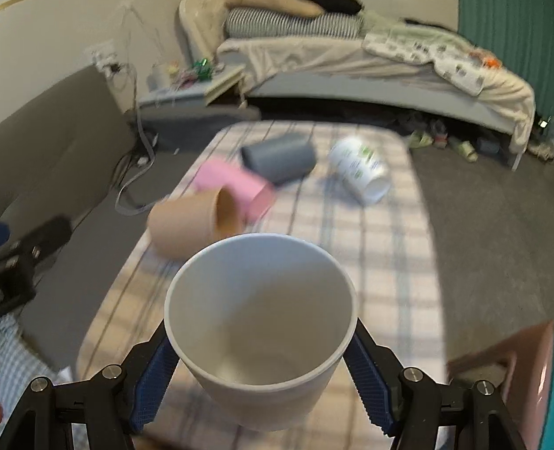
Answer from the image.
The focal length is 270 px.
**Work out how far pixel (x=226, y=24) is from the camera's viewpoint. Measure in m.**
1.42 meters.

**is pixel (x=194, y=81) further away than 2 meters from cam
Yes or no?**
No.

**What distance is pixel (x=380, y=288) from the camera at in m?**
0.28 meters.

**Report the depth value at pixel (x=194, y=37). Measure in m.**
1.27 meters.

